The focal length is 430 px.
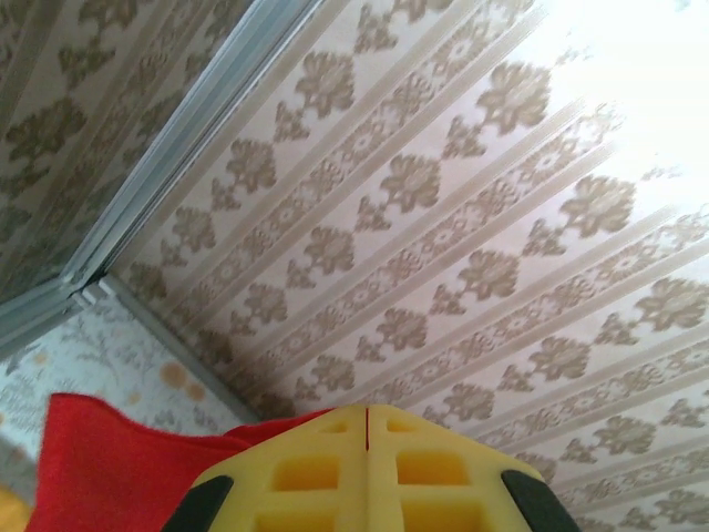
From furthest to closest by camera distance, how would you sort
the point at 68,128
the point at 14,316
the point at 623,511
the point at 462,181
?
the point at 623,511, the point at 14,316, the point at 462,181, the point at 68,128

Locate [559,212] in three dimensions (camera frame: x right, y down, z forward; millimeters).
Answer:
(215, -58, 457)

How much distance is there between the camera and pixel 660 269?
17.90 inches

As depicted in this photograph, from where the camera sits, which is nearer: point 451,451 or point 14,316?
point 451,451

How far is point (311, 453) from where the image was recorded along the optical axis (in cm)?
7.1

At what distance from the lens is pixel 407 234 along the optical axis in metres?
0.51

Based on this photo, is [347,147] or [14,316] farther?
[14,316]

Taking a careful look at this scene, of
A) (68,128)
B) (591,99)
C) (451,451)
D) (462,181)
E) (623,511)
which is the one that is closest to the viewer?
(451,451)

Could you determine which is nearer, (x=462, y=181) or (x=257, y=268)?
(x=462, y=181)

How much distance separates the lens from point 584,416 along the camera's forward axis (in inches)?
21.75

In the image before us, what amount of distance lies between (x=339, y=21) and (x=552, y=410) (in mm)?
531

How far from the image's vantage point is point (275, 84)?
479 mm

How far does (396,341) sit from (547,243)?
0.752 feet

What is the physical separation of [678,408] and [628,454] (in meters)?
0.09

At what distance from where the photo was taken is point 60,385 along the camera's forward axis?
508mm

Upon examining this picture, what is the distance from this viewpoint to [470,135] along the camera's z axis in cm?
44.9

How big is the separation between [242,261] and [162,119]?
0.668 feet

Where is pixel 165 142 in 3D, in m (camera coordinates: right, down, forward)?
(-0.227, -0.146, 0.505)

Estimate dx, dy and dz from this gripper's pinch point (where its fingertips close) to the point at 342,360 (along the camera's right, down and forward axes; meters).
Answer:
(-0.024, 0.100, 0.524)

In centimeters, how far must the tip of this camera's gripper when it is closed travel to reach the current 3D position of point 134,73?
38.4

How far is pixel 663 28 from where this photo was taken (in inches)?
14.62

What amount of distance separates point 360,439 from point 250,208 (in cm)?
51.0

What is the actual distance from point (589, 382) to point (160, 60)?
58.5 cm

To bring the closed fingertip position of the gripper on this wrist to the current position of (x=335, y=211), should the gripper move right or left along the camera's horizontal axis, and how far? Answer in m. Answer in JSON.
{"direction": "left", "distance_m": 0.030}

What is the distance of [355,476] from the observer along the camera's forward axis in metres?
0.06

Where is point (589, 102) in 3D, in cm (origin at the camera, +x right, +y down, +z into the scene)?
(22.1, -15.7, 40.8)

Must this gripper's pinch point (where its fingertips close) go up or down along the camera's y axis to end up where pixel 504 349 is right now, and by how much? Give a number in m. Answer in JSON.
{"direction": "down", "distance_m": 0.070}
